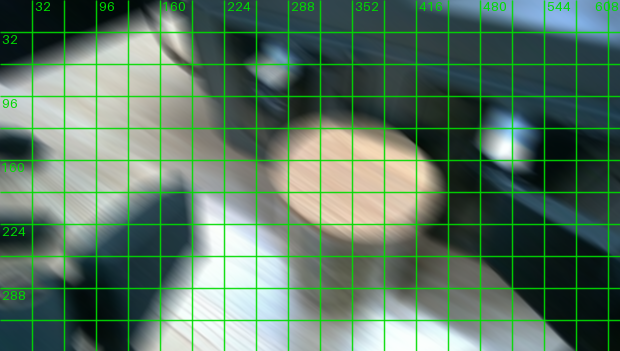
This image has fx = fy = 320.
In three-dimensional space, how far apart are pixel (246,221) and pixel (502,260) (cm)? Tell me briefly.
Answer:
It comes to 15.8 cm.
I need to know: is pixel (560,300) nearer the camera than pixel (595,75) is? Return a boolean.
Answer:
true
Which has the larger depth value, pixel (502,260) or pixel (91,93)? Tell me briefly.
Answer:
Pixel (91,93) is further.
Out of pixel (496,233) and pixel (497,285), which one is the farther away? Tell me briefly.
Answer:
I'd go with pixel (497,285).
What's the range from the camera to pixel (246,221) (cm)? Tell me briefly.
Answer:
Somewhere near 21.5 cm.
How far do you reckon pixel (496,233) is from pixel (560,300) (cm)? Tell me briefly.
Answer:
Straight line: 2.4 cm.
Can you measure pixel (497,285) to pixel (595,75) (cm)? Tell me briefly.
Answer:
12.9 cm
